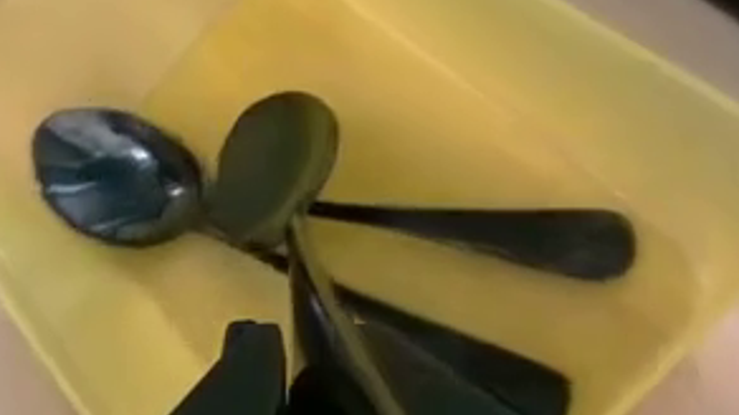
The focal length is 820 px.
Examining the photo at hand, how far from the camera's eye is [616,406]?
19.8cm

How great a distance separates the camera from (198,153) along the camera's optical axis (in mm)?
253

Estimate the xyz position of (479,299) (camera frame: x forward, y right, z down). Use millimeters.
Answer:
(215, 27, 23)

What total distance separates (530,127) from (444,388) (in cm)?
14.5

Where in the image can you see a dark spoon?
(292, 193)

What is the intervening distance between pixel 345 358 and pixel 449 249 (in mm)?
127

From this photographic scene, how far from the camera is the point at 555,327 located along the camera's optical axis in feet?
0.680

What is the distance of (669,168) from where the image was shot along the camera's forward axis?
0.200 metres

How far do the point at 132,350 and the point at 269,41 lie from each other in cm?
10.4

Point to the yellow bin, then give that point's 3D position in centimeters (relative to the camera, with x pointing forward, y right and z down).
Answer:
[659, 158], at (19.9, 6.5, -1.1)

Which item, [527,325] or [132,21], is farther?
[132,21]

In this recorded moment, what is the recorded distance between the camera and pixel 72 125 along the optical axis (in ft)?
0.791

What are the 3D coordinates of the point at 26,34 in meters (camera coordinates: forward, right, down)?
(0.228, -0.099, -0.050)

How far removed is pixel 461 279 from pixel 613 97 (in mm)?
59

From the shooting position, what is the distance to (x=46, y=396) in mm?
247

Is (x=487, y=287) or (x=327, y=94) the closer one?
(x=487, y=287)

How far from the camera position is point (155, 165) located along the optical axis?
236 mm

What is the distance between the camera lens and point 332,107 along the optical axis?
246 mm
